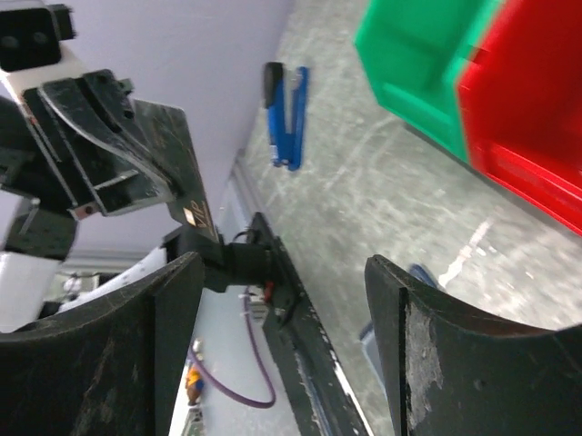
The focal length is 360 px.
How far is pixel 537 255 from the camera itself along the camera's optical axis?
0.717 feet

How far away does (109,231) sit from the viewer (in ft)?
2.413

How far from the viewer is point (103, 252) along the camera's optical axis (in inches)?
29.84

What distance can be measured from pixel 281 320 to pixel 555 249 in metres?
0.350

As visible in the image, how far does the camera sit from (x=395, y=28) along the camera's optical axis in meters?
0.277

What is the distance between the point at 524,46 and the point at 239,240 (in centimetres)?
56.2

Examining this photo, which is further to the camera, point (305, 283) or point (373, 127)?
point (305, 283)

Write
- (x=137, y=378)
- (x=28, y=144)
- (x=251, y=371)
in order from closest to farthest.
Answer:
(x=137, y=378) → (x=28, y=144) → (x=251, y=371)

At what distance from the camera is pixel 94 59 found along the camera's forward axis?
559 mm

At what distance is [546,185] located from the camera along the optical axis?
178mm

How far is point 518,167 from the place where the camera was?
0.189m

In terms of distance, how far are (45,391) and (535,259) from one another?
0.813 feet

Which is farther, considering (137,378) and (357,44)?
(357,44)

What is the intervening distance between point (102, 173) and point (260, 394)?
41.6 centimetres

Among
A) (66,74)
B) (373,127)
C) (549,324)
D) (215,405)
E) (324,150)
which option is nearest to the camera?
(549,324)

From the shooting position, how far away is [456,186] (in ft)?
0.903

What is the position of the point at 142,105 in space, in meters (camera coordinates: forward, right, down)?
(0.204, -0.089, -0.063)

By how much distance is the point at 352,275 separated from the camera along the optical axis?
1.234ft

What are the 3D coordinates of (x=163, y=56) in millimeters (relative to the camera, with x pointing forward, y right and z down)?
(588, -223, -263)

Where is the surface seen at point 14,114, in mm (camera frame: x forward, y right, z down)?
(292, -234, -83)

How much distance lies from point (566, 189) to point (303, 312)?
335mm

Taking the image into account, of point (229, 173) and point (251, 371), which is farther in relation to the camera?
point (229, 173)

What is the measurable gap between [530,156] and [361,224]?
0.192 meters
